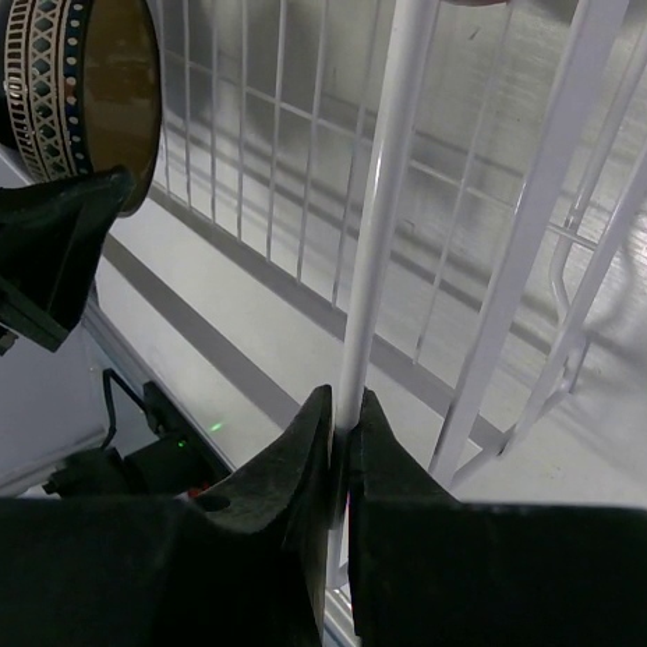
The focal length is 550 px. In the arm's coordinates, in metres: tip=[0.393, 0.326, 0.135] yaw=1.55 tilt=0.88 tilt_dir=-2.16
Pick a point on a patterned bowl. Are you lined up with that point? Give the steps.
Patterned bowl: at (70, 66)
Where the gripper would land if lowered straight down: (562, 289)
Error right in the picture ≈ -0.155 m
Error up in the picture ≈ 0.084 m
Picture right, in the arm's axes = (cos(yaw), sin(yaw)) = (cos(1.55), sin(1.55)) = (0.021, 1.000)
Picture up, in the arm's axes = (-sin(yaw), cos(yaw)) = (-1.000, 0.021)
Move = error right * picture right + error up * picture up = -0.155 * (0.021, 1.000) + 0.084 * (-1.000, 0.021) = (-0.087, -0.153) m
Goal = tip + move = (0.393, 0.326) + (-0.087, -0.153) = (0.306, 0.173) m
Distance to move = sqrt((-0.087)^2 + (-0.153)^2) = 0.176 m
Lined up (within 0.02 m)? 0.176 >= 0.02, so no
